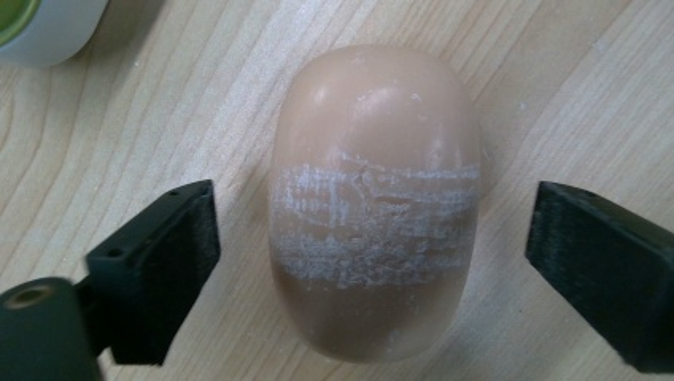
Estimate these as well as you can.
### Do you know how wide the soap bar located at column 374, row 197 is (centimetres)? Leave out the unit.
4.9

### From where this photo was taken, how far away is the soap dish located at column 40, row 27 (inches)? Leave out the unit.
3.1

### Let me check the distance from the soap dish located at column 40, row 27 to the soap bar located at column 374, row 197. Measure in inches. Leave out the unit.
3.4

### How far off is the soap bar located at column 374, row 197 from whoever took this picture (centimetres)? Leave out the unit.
7.5

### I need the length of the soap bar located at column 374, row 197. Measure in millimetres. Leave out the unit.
77

